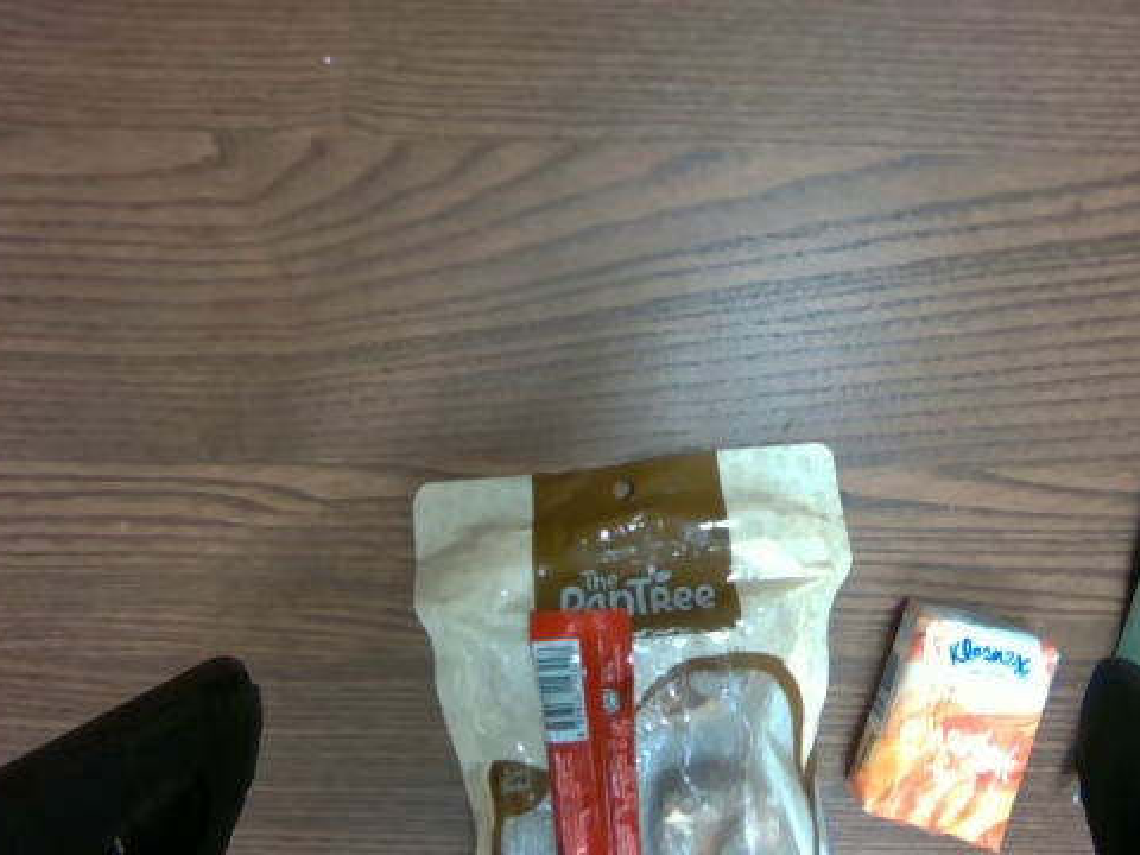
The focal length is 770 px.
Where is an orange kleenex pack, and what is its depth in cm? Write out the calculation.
Position in the image: (941, 761)
Edges: (875, 699), (1032, 748)
Size in pixels = √((1032 − 875)² + (748 − 699)²) = 164 px
Real size ≈ 5.5 cm
Depth = focal length × real size / size in pixels = 770 × 5.5 / 164 = 25.8 cm
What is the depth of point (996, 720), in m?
0.264
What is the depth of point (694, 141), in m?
0.289
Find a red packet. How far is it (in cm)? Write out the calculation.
Position in the image: (583, 640)
Edges: (547, 734), (632, 730)
Size in pixels = √((632 − 547)² + (734 − 730)²) = 85 px
Real size ≈ 2.8 cm
Depth = focal length × real size / size in pixels = 770 × 2.8 / 85 = 25.4 cm
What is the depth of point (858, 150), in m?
0.291
